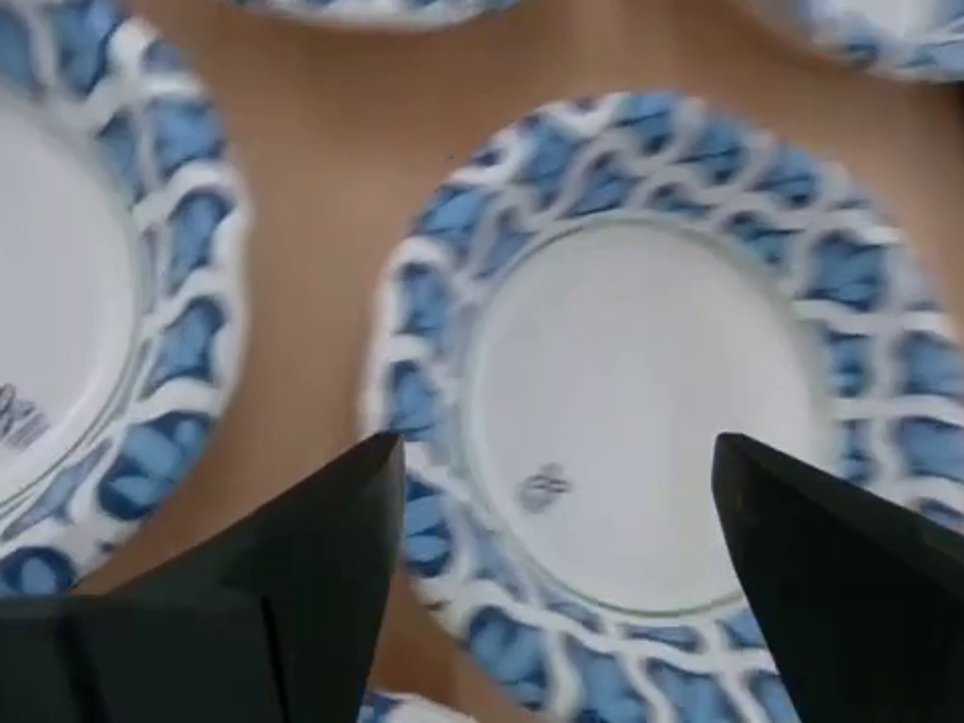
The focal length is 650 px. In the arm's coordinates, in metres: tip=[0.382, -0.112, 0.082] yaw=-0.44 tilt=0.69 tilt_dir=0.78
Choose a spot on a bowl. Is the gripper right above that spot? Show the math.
Bowl: at (677, 402)
Spot straight below the gripper: (464, 498)
Gap right in the picture ≈ 0.085 m
Gap up in the picture ≈ 0.036 m
Picture right, in the arm's axes = (cos(yaw), sin(yaw)) = (cos(-0.44), sin(-0.44)) = (0.905, -0.426)
Picture up, in the arm's axes = (-sin(yaw), cos(yaw)) = (0.426, 0.905)
Move = gap right · picture right + gap up · picture up = 0.085 · (0.905, -0.426) + 0.036 · (0.426, 0.905) = (0.092, -0.004) m
Target = tip + move = (0.382, -0.112) + (0.092, -0.004) = (0.474, -0.116) m
Length of the move = √(0.092² + (-0.004)²) = 0.092 m
Lined up (within 0.02 m)? 0.092 ≥ 0.02, so no
